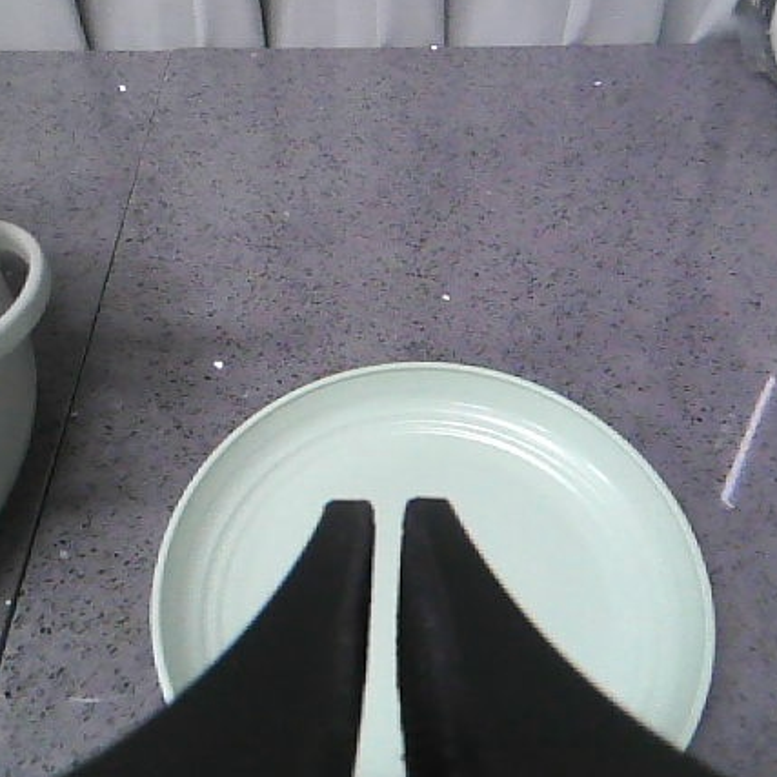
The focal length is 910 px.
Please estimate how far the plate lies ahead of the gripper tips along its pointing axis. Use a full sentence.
Depth-wise, along the approach, the plate lies in front of the fingers by 205 mm.

